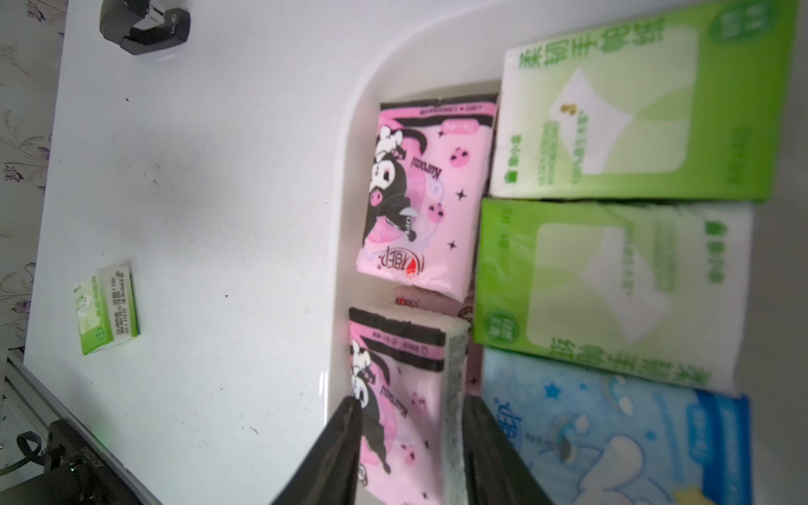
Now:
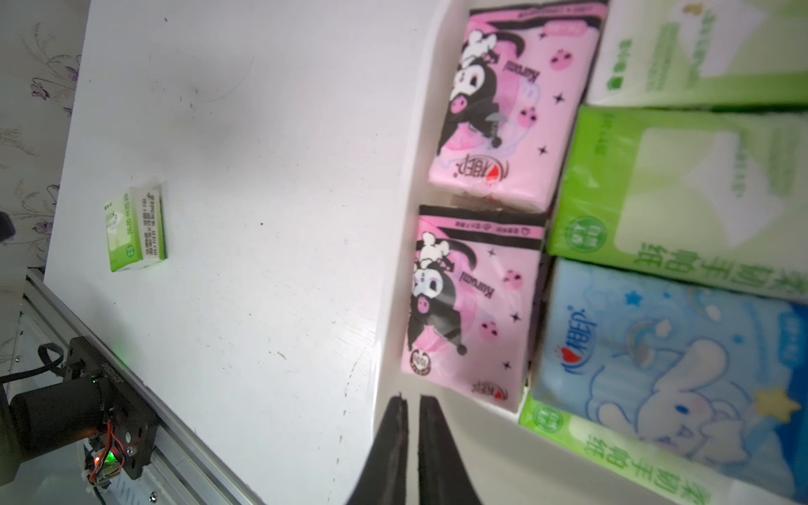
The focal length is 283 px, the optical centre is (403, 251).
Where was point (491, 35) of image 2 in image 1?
[398, 132]
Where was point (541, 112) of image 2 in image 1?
[447, 208]
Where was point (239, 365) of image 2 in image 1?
[214, 442]
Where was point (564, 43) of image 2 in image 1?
[460, 141]
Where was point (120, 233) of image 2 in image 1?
[90, 316]
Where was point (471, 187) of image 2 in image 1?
[395, 279]
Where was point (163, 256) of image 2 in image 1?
[136, 333]
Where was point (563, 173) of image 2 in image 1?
[476, 263]
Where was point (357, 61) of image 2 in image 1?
[302, 133]
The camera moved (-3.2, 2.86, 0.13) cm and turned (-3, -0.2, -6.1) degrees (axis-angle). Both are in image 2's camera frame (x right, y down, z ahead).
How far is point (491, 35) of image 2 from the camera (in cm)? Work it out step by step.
Match in image 1: (398, 132)
Lens distortion: small, but non-square pixels can throw off triangulation
Depth by eye ≈ 11.3 cm
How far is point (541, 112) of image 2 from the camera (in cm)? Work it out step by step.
Match in image 1: (447, 208)
Lens distortion: small, but non-square pixels can throw off triangulation
Depth by eye ≈ 10.5 cm
